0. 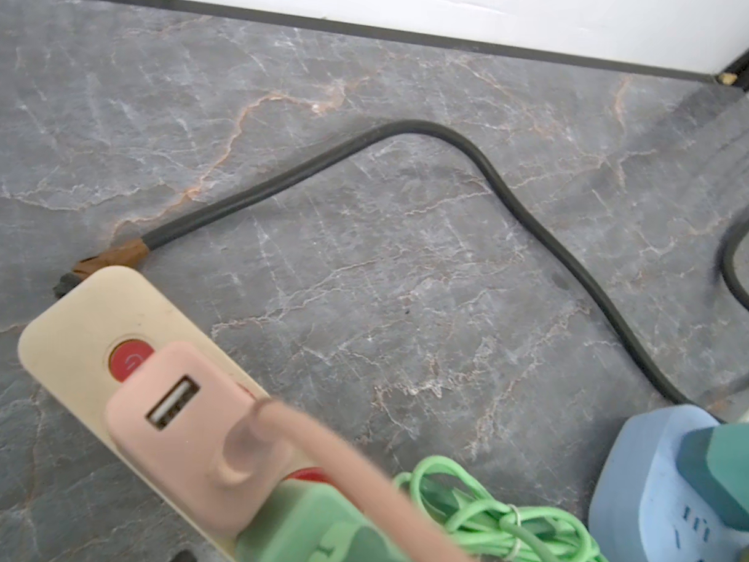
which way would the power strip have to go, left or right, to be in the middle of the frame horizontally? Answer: left
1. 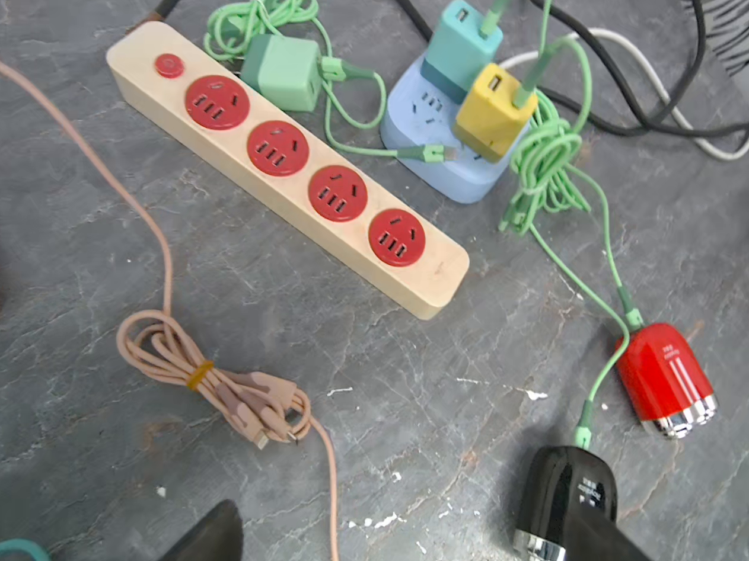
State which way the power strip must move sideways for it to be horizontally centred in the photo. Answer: right
